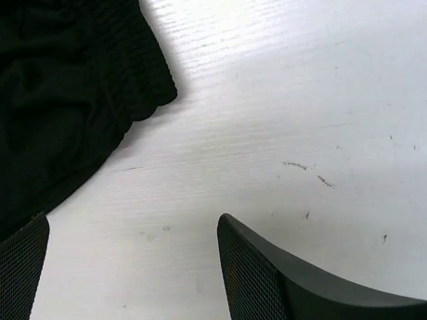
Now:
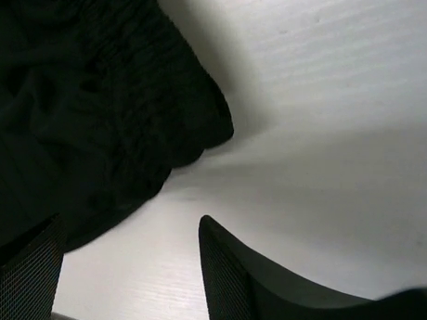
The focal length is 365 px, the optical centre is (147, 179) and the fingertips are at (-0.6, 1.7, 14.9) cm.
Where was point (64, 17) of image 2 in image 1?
[66, 19]
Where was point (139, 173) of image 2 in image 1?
[114, 118]
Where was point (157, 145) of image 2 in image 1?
[131, 95]
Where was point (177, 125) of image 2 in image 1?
[145, 83]
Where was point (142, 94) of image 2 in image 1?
[121, 66]
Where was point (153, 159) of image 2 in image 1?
[125, 106]
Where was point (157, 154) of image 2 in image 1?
[128, 105]
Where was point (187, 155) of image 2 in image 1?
[148, 106]
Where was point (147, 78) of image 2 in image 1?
[126, 55]
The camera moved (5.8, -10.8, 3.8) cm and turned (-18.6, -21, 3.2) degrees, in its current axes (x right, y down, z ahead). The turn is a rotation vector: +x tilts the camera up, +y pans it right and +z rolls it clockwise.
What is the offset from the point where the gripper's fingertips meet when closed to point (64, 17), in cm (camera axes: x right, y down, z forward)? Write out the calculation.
In image 1: (66, 19)
Lens distortion: small
Without the rotation = (66, 19) rotated by (18.6, 21, -3.2) degrees = (185, -145)
Parallax in y = -145 − 17 = -162 px
Pixels from centre = -145 − 179 = -324 px
Depth = (focal length × move down − pixels from centre × move ahead) ÷ parallax = (365 × (-10.8) − (-324) × 3.8) ÷ (-162) = (-3942 − (-1231.2)) ÷ (-162) = -2710.8 ÷ (-162) = 16.7 cm
Right of the camera = (x − centre x) × depth ÷ focal length = (64 − 147) × 16.7 ÷ 365 = -3.8 cm
Down from the camera = (y − centre y) × depth ÷ focal length = (17 − 179) × 16.7 ÷ 365 = -7.4 cm
Offset = (right, down, depth) − fingertips = (-3.8, -7.4, 16.7) − (-0.6, 1.7, 14.9) = (-3.2, -9.1, 1.8) cm
Between the fingers? no
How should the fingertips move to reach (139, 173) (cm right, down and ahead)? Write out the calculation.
In image 1: (114, 118)
Lens distortion: small
Without the rotation = (114, 118) rotated by (18.6, 21, -3.2) degrees = (248, -24)
Parallax in y = -24 − 173 = -197 px
Pixels from centre = -24 − 179 = -203 px
Depth = (focal length × move down − pixels from centre × move ahead) ÷ parallax = (365 × (-10.8) − (-203) × 3.8) ÷ (-197) = (-3942 − (-771.4)) ÷ (-197) = -3170.6 ÷ (-197) = 16.1 cm
Right of the camera = (x − centre x) × depth ÷ focal length = (139 − 147) × 16.1 ÷ 365 = -0.4 cm
Down from the camera = (y − centre y) × depth ÷ focal length = (173 − 179) × 16.1 ÷ 365 = -0.3 cm
Offset = (right, down, depth) − fingertips = (-0.4, -0.3, 16.1) − (-0.6, 1.7, 14.9) = (0.2, -2.0, 1.2) cm
Between the fingers? no
